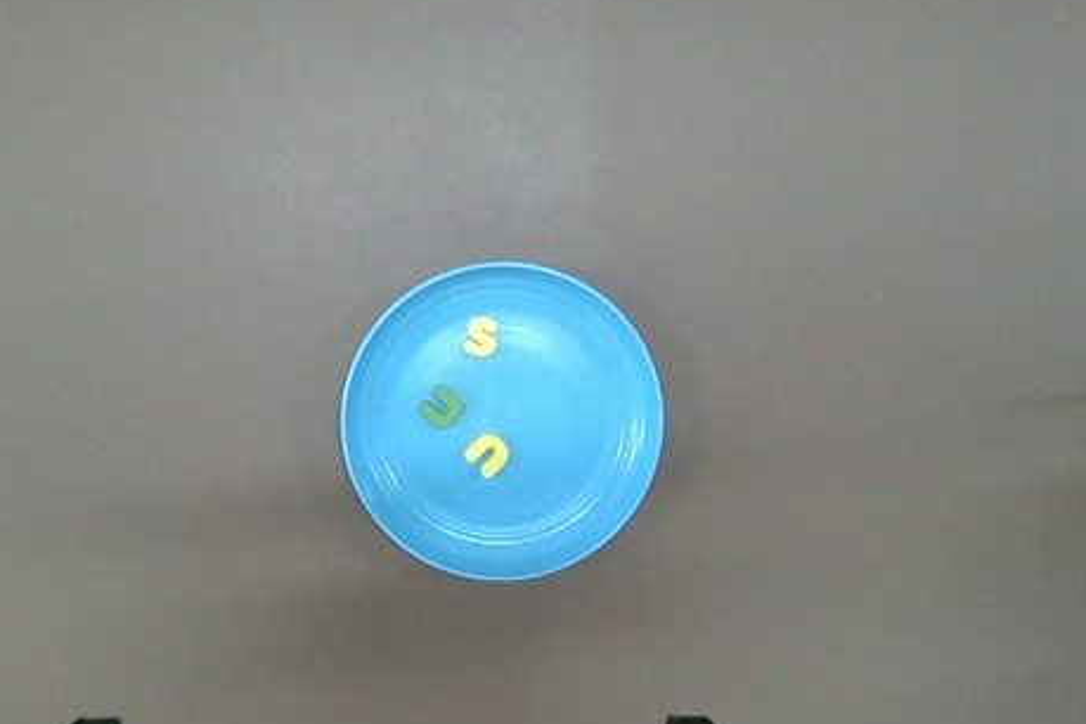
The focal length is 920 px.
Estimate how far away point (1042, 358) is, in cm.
58.4
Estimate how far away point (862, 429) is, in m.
0.588
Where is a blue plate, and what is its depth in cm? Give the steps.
Position in the image: (502, 398)
Endpoints: (341, 421), (661, 421)
Size in the image = 661 - 341 = 320 px
Actual size ≈ 19.6 cm
Depth = focal length × actual size / size in the image = 920 × 19.6 / 320 = 56.4 cm
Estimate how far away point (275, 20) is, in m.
0.555
